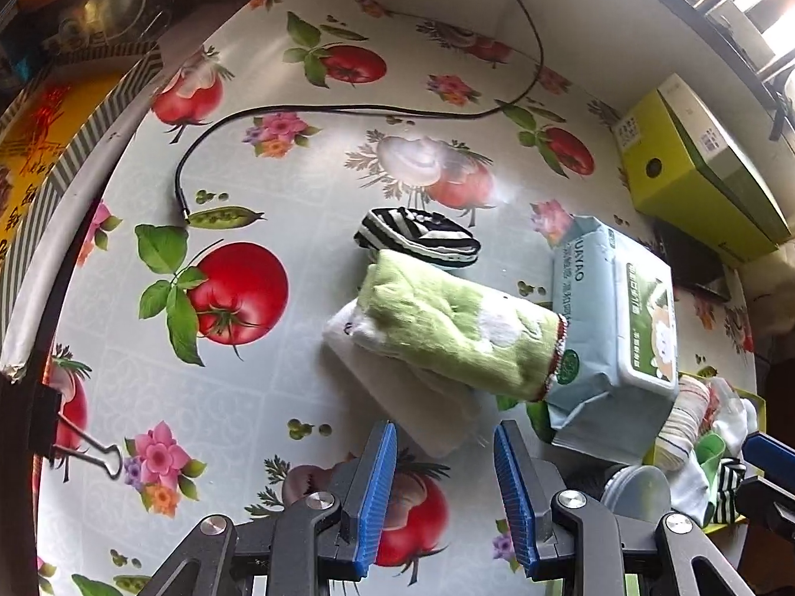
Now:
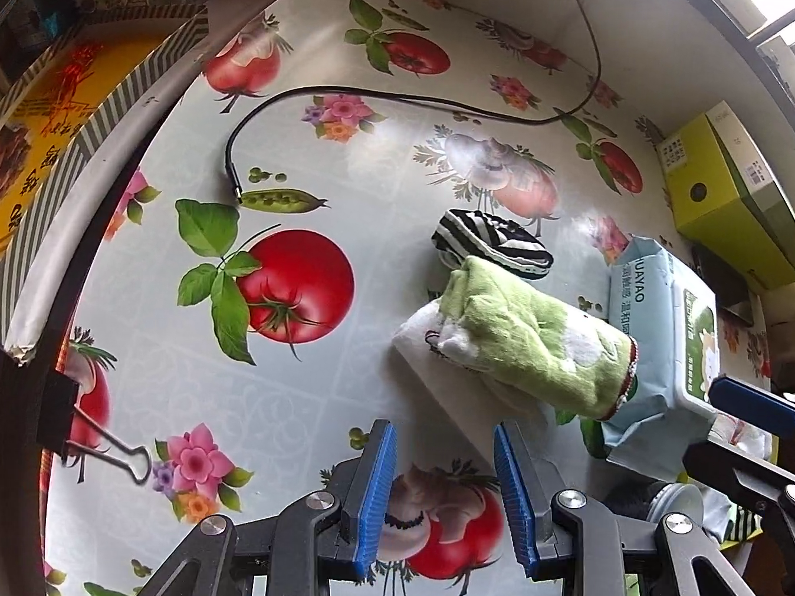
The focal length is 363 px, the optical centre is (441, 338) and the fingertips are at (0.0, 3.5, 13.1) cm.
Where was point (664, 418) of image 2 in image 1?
[610, 397]
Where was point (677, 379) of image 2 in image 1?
[621, 356]
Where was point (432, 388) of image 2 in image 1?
[362, 379]
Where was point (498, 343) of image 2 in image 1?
[403, 329]
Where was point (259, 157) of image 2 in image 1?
[205, 179]
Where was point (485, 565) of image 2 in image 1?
[432, 552]
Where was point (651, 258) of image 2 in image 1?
[590, 235]
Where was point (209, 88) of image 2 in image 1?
[159, 122]
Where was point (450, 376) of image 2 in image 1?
[376, 366]
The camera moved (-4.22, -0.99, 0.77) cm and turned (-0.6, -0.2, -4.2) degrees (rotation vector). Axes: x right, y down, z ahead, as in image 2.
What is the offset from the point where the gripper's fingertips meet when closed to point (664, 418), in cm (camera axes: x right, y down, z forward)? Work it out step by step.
In image 1: (610, 397)
Lens distortion: too large to triangulate
Depth by eye ≈ 20.4 cm
Right of the camera ≈ 14.7 cm
Down from the camera ≈ 5.3 cm
Offset = (right, down, depth) - fingertips = (14.7, 5.3, 20.4) - (0.0, 3.5, 13.1) = (14.7, 1.8, 7.3) cm
Between the fingers? no
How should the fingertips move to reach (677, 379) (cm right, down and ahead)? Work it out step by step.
In image 1: (621, 356)
Lens distortion: too large to triangulate
Depth by eye ≈ 20.0 cm
Right of the camera ≈ 15.4 cm
Down from the camera ≈ 2.7 cm
Offset = (right, down, depth) - fingertips = (15.4, 2.7, 20.0) - (0.0, 3.5, 13.1) = (15.4, -0.8, 6.9) cm
Between the fingers? no
